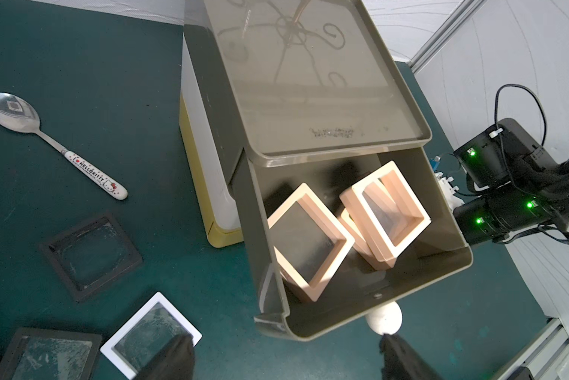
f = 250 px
Sweeping a vertical line from the image's left edge toward its right, would it reach the spoon @ 10,110 before the white ball knob @ 385,317? yes
Going to the spoon @ 10,110 and then back again, does the gripper move rightward first, in the camera's view? no
In OpenGL-style texture coordinates with v = 0 at the bottom of the image, which has the greater v, the white ball knob @ 385,317 or the spoon @ 10,110? the spoon
After mirroring the image top-to-bottom, which would appear higher, the spoon @ 10,110 or the white ball knob @ 385,317? the white ball knob
